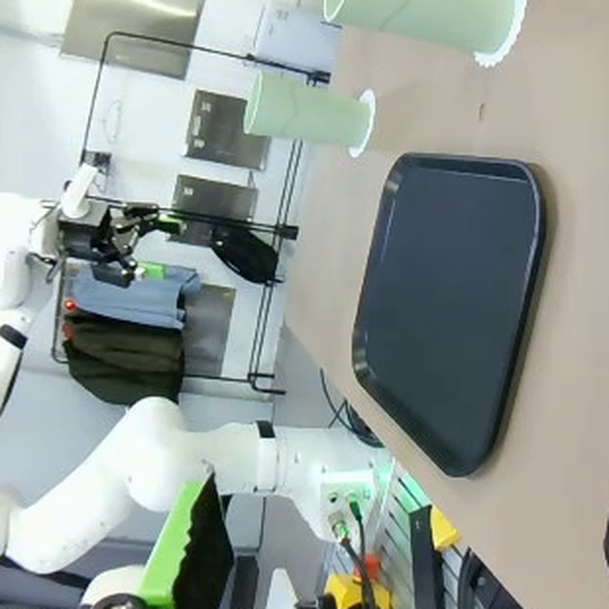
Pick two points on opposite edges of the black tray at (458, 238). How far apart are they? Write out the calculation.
True span ≈ 26.6 cm
Edge pixels: (415, 441), (476, 157)
Span in the image = √((476 - 415)² + (441 - 157)²) = 290 px
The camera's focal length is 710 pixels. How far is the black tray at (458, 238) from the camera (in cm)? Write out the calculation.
Distance = focal length · true span / span in the image = 710 · 26.6 / 290 = 65.1 cm
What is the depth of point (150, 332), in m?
4.092
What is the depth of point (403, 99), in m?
0.836
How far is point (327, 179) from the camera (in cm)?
109.7
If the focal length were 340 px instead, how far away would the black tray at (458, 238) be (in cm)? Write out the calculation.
Distance = focal length · true span / span in the image = 340 · 26.6 / 290 = 31.2 cm
